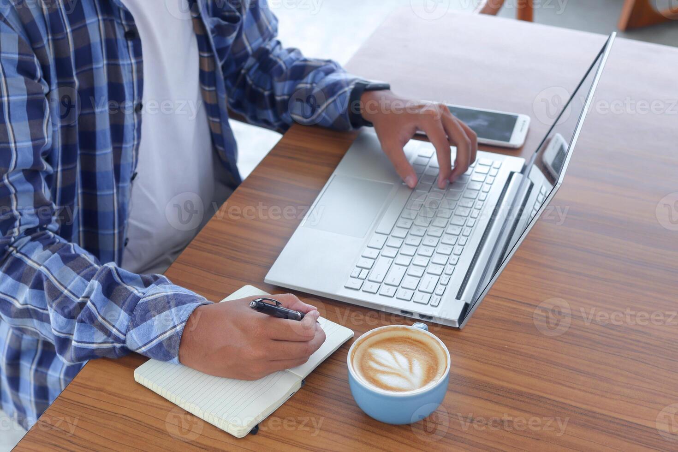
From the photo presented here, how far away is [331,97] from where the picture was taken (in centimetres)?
107

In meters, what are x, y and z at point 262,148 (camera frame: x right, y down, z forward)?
(-0.31, -0.32, 2.50)

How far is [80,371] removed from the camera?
2.24 feet

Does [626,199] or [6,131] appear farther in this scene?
[626,199]

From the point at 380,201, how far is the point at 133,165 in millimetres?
411

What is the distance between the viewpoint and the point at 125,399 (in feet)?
2.13

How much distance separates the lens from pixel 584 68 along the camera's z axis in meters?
1.20

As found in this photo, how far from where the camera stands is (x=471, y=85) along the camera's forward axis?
3.86 feet

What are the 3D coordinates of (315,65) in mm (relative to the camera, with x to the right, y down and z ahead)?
(-44, -304, 1150)

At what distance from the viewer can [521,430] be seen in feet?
2.01

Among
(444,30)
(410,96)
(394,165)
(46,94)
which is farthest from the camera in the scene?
(444,30)

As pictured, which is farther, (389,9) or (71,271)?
(389,9)

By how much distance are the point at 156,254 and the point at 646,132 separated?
2.95ft

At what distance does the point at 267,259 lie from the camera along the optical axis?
832 millimetres

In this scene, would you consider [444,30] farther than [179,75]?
Yes

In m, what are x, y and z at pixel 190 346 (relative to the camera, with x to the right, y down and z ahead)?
(-0.16, 0.13, 0.68)

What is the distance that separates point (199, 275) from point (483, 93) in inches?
25.9

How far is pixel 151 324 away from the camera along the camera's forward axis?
686mm

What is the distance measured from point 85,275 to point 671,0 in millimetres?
3080

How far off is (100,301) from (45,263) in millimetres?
87

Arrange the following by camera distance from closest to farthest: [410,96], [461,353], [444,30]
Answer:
1. [461,353]
2. [410,96]
3. [444,30]

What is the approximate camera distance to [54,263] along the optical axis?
0.73 meters

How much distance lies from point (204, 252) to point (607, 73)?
866 millimetres
